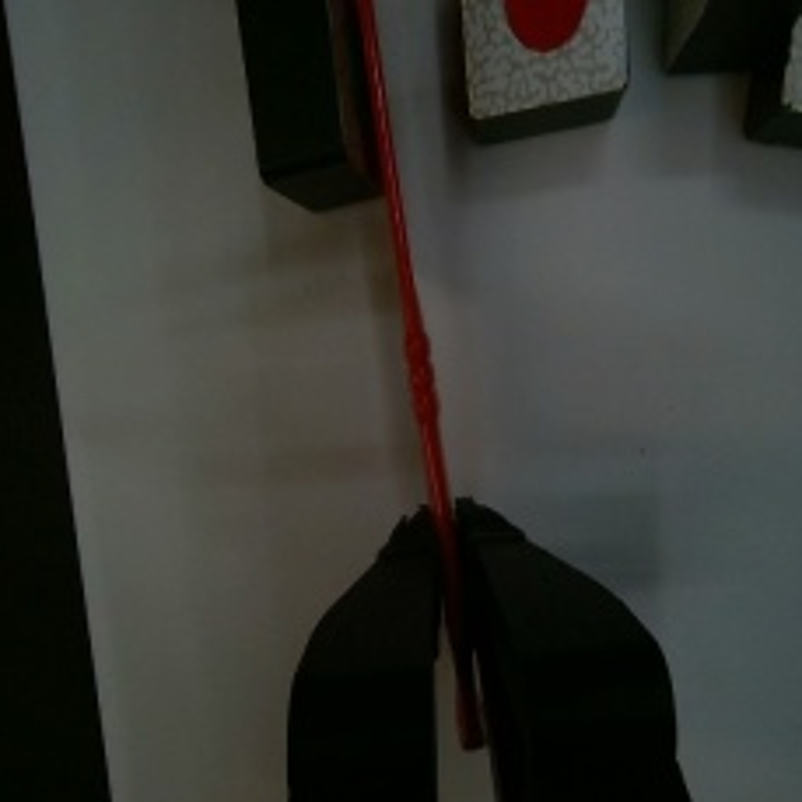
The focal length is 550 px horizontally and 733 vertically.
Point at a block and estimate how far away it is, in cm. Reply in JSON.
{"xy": [530, 68], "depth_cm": 10.9}
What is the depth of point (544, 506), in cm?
14.0
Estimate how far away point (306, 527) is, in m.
0.149
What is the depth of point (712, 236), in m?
0.126
